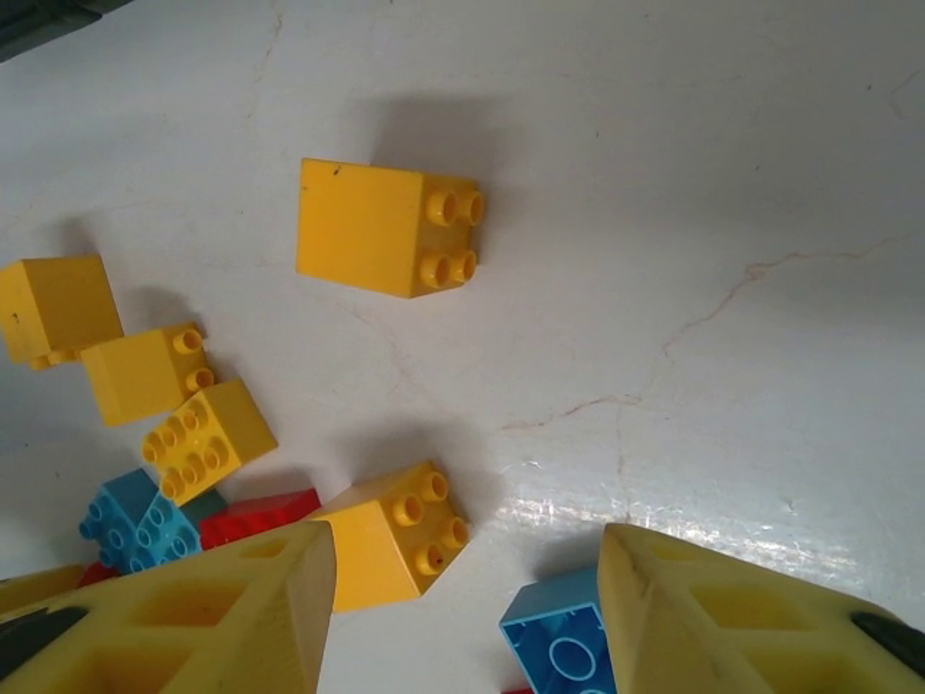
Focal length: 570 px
As a shutter curtain closes across the frame starting from the left, which is hidden last, the yellow lego seen at (380, 230) or the yellow brick seen at (220, 430)? -> the yellow lego
From the camera's viewpoint, should the yellow lego seen at (380, 230) be moved left or right to close the sideways gap to the yellow brick seen at (220, 430)? -> left
Turning the photo 90 degrees so its right edge becomes the bottom, would the blue lego seen at (168, 528) be above or below the gripper? -> above
A curtain is lowered over the photo from its top edge. Which of the blue lego seen at (168, 528) or the yellow lego seen at (380, 230) gets covered first? -> the yellow lego
Which fits the blank to make this false, closer to or farther from: 'the yellow lego seen at (380, 230) is ___ the camera than the blue lego seen at (168, 528)'? -> farther from
Relative to the blue lego seen at (168, 528), is a leftward gripper move in the camera view a move away from or toward it? -> toward
